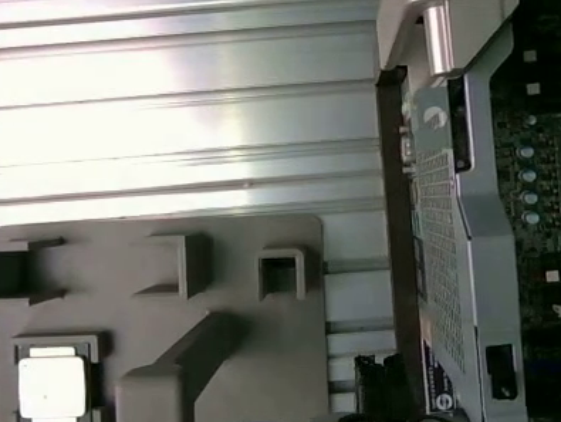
**Can you measure pixel (514, 78) to pixel (166, 262)? I need it in cm. Number only.**
25.2

**From the camera, how far is the cpu @ (53, 390)? I need it in cm. Number only.**
37.3

**In this picture, how far from the camera is the grey fixture plate @ (246, 309)? I need it in cm. Number only.**
37.6

**Is pixel (39, 139) at less than 20 cm from the camera?**
no

**Please tell me the depth of pixel (87, 395) as seen from the camera. I need it in cm. Number only.**
37.3

**Estimate the distance from the camera to pixel (95, 164). I need it in cm. Number only.**
38.9

